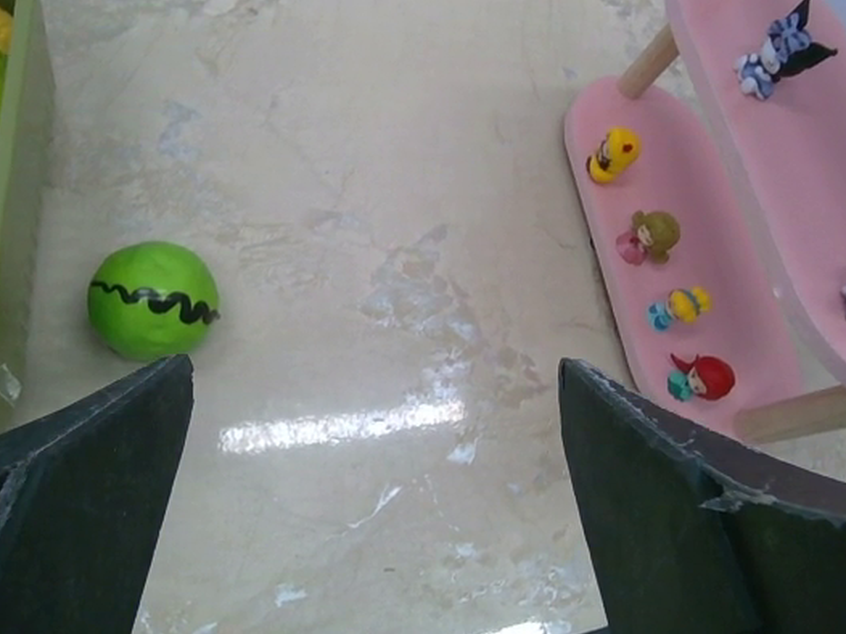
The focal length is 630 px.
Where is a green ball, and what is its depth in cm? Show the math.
Pixel: (151, 300)
Opposite edges: (89, 315), (216, 286)
Apparent size = √((216 - 89)² + (315 - 286)²) = 130 px
Actual size ≈ 7.9 cm
Depth = focal length × actual size / apparent size = 630 × 7.9 / 130 = 38.3 cm
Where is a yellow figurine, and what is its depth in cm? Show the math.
Pixel: (616, 152)
Opposite edges: (595, 181), (632, 132)
Apparent size = √((632 - 595)² + (181 - 132)²) = 61 px
Actual size ≈ 5.6 cm
Depth = focal length × actual size / apparent size = 630 × 5.6 / 61 = 57.8 cm
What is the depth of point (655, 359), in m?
0.540
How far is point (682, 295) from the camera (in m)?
0.518
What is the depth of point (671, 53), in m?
0.603
